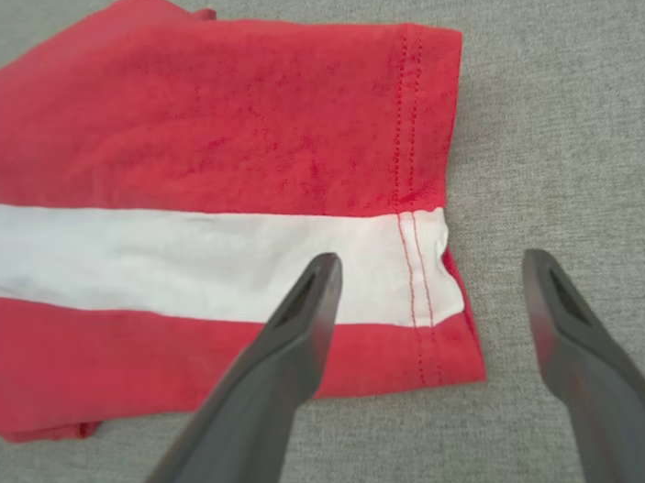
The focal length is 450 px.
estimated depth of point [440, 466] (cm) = 13.3
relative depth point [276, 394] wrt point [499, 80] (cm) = -8.7
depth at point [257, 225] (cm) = 15.1
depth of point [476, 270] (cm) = 14.4
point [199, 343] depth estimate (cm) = 15.3
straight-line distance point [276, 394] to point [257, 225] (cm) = 8.0
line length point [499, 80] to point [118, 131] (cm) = 13.5
